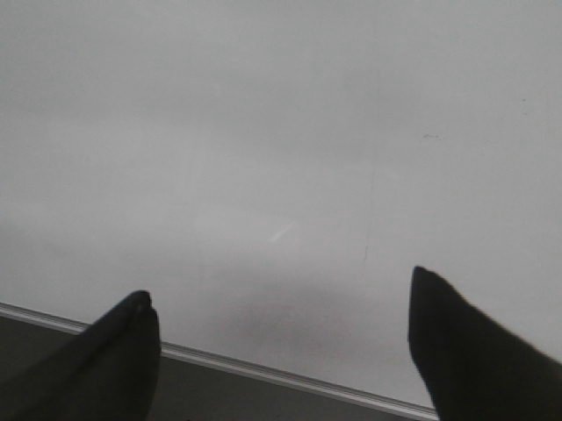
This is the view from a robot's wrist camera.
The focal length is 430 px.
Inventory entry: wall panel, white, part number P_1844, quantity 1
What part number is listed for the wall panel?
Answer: P_1844
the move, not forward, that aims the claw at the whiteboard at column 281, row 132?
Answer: left by 0.2 centimeters / up by 1.3 centimeters
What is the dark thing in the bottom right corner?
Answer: A gripper finger
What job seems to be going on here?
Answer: It isn't clear, but the gripper is facing a mostly blank board and may be about to wipe or write on it.
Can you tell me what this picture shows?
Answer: A plain, pale grey-white flat surface with a few faint marks and a metallic-looking edge along the bottom, with two dark gripper fingers in the lower corners.
